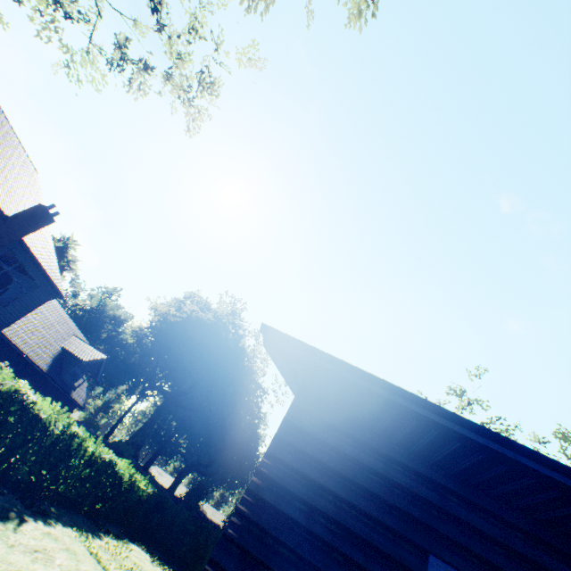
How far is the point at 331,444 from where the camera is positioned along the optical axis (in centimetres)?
386

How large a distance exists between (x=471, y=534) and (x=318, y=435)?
1958 mm

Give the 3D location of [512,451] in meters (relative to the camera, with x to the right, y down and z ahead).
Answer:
(2.20, 1.62, 2.77)

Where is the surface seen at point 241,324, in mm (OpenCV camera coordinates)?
(-8102, 7120, 52375)

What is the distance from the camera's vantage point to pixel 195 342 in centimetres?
4441

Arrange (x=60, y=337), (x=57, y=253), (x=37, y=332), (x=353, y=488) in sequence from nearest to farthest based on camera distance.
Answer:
1. (x=353, y=488)
2. (x=37, y=332)
3. (x=60, y=337)
4. (x=57, y=253)

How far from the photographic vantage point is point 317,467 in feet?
12.0

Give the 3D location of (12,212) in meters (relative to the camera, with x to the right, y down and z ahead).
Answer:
(-14.29, -3.80, 14.92)

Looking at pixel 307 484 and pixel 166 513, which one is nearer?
pixel 307 484

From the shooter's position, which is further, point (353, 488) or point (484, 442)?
point (353, 488)

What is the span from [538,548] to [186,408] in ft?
181

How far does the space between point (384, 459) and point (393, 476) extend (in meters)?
0.21

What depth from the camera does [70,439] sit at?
11094mm

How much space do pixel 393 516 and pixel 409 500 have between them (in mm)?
286

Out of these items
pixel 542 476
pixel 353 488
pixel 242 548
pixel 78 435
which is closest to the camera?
pixel 542 476

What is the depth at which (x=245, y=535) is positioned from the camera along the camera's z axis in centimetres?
316

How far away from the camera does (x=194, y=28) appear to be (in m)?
8.17

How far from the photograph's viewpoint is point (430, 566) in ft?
10.0

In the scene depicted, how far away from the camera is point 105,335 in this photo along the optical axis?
63.8 meters

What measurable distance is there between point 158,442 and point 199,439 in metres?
8.24

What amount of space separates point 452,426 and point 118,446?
134 feet

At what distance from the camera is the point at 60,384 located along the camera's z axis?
67.9 ft

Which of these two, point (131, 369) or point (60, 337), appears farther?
point (131, 369)
